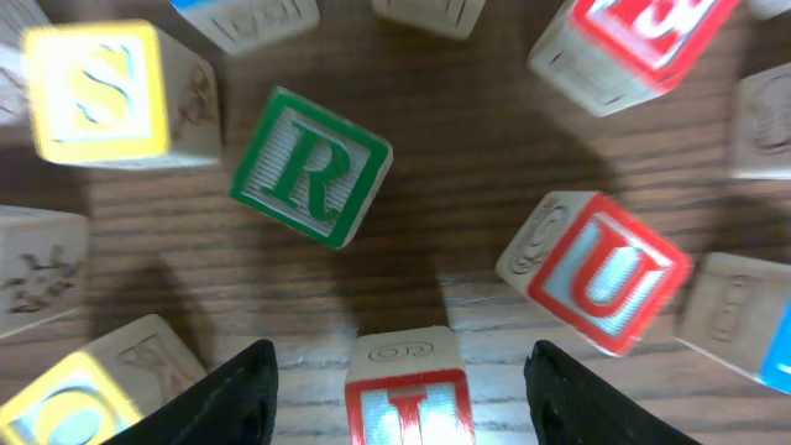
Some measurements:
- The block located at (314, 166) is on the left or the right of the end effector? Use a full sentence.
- The block located at (314, 166) is positioned to the gripper's left.
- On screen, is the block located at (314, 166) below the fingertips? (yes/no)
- No.
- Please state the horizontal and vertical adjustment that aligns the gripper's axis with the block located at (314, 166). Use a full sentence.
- Aligning the claw with the block located at (314, 166) in the gripper frame takes 19 mm left and 43 mm up.
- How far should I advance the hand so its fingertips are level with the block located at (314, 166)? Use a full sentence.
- The fingertips would come level with the block located at (314, 166) after a forward move of 19 mm.
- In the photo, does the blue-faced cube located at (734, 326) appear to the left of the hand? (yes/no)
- no
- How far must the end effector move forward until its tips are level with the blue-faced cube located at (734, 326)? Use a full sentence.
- The blue-faced cube located at (734, 326) lies ahead of the gripper tips, along the gripper axis, by 13 mm.
